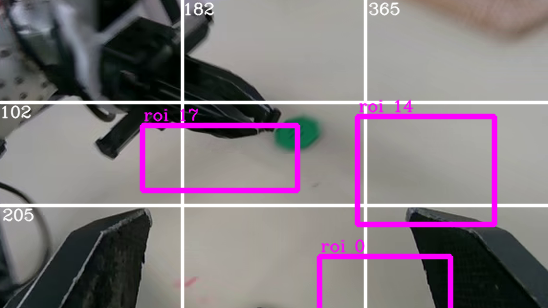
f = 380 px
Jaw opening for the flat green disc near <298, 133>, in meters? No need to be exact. 0.05 m
